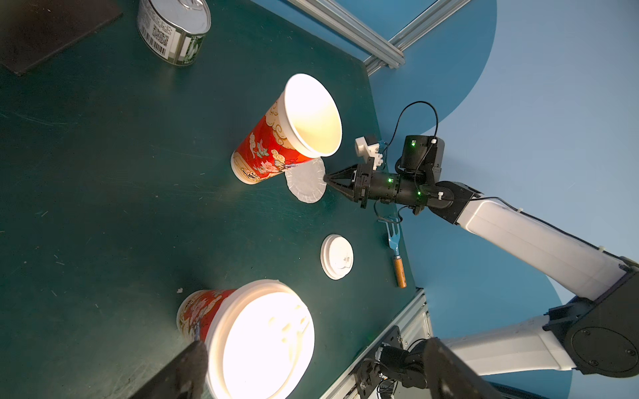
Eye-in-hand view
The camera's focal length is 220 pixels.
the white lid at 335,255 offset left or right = 4.3 centimetres right
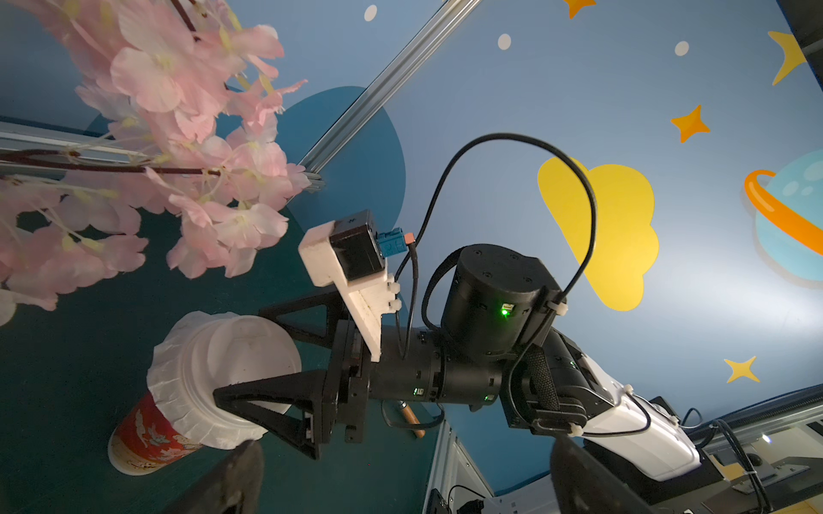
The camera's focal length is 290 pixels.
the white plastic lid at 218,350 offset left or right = 14.6 centimetres left
